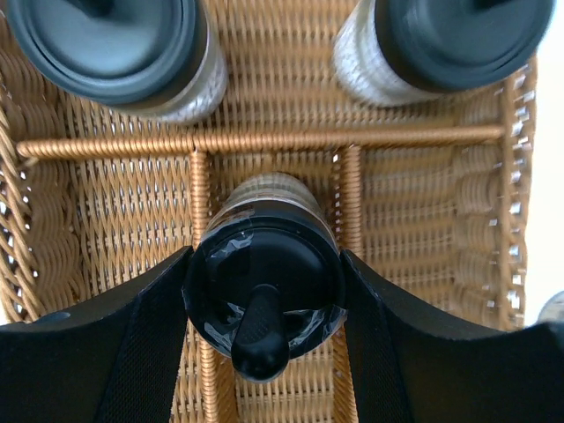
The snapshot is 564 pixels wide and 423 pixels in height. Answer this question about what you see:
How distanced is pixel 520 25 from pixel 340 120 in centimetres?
11.9

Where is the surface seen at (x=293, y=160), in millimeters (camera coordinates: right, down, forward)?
(8, -35, 231)

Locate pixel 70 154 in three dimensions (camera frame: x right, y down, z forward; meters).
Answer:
(-0.105, -0.029, 0.170)

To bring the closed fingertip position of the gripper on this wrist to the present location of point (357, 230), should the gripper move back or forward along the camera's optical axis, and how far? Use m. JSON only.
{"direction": "forward", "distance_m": 0.042}

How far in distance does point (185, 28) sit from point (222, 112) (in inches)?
4.27

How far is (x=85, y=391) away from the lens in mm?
65

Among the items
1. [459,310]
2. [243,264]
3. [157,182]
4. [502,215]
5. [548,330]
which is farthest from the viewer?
[459,310]

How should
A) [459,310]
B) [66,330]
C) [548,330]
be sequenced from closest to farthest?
[548,330]
[66,330]
[459,310]

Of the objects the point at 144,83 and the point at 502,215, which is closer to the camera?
the point at 144,83

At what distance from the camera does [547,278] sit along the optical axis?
26.8cm

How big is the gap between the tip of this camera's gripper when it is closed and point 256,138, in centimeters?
6.3

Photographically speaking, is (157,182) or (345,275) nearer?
(345,275)

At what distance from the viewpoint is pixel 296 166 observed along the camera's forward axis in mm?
232

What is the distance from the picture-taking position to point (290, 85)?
22.4 cm

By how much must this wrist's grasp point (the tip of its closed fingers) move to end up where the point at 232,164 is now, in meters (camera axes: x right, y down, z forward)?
(-0.026, -0.050, 0.077)

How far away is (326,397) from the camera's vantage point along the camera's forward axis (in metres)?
0.259

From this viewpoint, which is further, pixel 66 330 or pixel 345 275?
pixel 345 275

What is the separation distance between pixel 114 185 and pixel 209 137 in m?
0.090

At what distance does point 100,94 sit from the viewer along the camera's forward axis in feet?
0.387

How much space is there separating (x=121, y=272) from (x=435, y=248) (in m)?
0.221

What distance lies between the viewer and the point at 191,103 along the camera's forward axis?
0.563 feet

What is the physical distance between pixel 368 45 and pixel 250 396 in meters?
0.243

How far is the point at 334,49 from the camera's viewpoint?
217 mm

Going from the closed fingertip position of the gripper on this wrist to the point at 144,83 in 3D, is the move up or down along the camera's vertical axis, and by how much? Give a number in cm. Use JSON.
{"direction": "up", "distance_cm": 6.3}

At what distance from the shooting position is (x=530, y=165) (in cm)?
19.0

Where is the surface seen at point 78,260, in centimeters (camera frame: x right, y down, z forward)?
(-13.2, 3.1, 22.4)

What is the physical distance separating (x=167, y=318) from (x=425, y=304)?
7.5cm
